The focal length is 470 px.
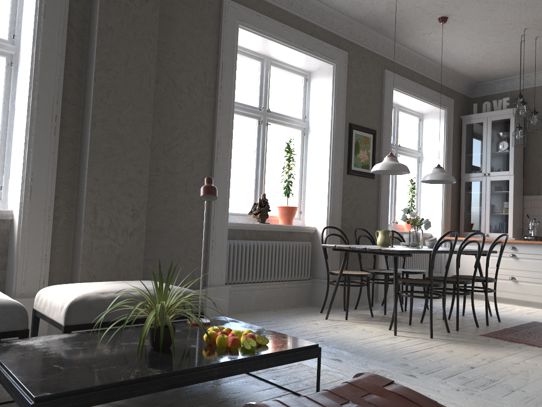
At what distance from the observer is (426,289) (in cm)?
463

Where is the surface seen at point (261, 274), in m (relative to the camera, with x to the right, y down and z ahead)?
(-0.31, 0.72, 4.80)

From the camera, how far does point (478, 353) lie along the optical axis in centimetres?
349

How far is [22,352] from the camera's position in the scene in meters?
1.95

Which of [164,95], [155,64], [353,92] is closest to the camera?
[155,64]

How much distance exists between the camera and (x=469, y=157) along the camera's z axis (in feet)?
23.7

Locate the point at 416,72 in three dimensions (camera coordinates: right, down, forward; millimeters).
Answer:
(1758, -1834, 6589)

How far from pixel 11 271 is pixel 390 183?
4.99 meters

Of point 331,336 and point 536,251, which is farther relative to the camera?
point 536,251

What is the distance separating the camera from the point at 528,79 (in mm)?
7016

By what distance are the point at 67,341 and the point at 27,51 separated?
2268mm

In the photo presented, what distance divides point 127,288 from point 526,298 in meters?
5.23

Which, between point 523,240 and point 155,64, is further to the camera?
point 523,240

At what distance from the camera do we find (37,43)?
328 cm

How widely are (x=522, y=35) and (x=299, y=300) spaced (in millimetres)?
4105

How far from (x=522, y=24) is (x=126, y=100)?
445 centimetres

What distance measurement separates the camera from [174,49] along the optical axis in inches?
159

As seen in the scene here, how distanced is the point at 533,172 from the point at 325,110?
3.55 m

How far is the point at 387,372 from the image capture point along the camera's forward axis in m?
2.91

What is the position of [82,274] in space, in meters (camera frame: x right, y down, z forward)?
(-1.47, 0.50, 3.30)

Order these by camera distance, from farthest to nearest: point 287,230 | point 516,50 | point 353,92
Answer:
point 516,50, point 353,92, point 287,230

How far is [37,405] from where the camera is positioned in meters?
1.47

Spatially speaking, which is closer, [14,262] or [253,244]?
[14,262]
